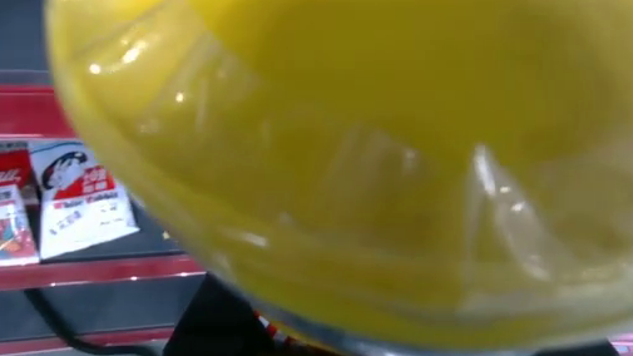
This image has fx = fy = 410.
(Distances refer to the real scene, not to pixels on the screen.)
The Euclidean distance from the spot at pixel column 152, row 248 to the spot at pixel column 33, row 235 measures 176 millimetres.
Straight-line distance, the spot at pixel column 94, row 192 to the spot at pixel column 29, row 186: 98 millimetres.
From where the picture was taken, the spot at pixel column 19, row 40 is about 304 millimetres away.
